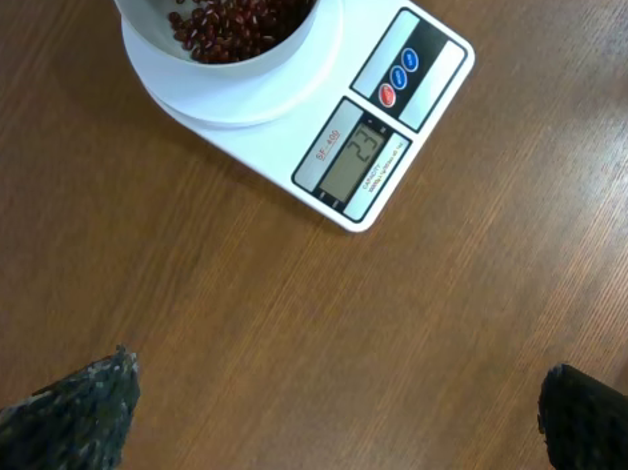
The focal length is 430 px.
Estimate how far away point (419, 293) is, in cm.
30.3
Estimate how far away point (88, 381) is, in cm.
7.8
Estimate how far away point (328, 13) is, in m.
0.278
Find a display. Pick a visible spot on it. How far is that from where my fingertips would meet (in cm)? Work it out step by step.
Where the fingertips would meet: pixel (341, 384), depth: about 9.5 cm
Display: pixel (364, 144), depth: about 29.1 cm
Ahead = object depth - fingertip depth = 29.1 - 9.5 = 19.6 cm
Right of the fingertips: about 1.3 cm
Down from the fingertips: about -9.2 cm
Distance = sqrt(ahead^2 + right^2 + down^2) = sqrt(19.6^2 + 1.3^2 + (-9.2)^2) = 21.7 cm
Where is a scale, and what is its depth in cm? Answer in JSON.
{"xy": [326, 123], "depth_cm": 28.8}
